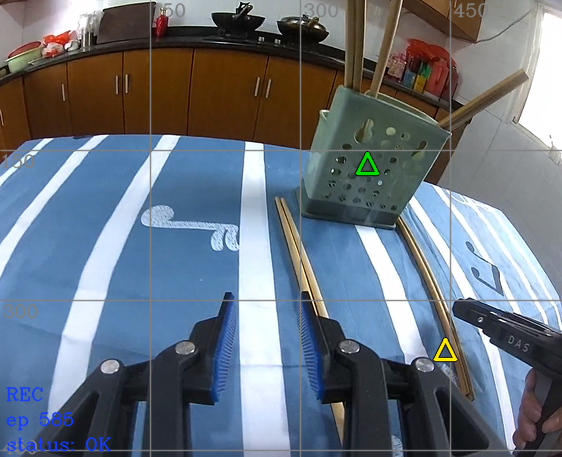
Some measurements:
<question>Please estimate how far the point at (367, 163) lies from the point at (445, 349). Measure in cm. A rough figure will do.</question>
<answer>Around 20 cm.</answer>
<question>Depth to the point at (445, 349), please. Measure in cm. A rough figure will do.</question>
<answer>The point at (445, 349) sits about 18 cm away.</answer>
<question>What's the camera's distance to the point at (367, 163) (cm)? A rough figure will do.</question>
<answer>Approximately 24 cm.</answer>
